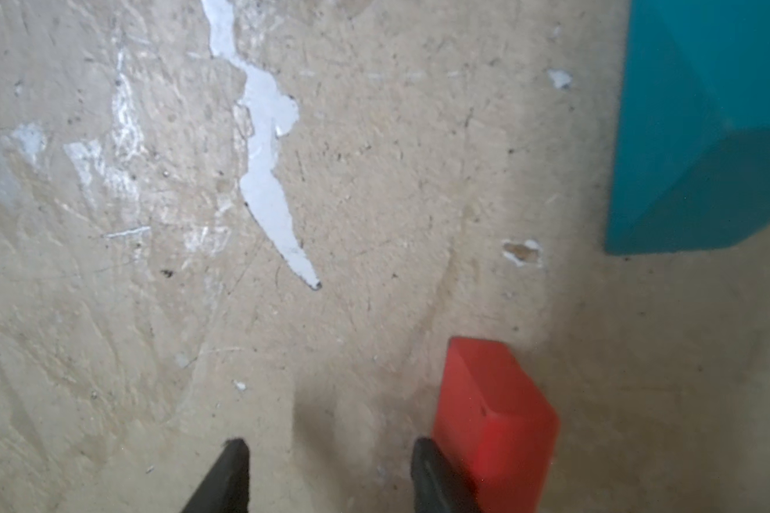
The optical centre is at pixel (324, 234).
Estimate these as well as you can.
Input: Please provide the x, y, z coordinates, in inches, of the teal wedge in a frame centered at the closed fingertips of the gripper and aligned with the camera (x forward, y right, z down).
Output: (-1.1, 2.7, -2.8)
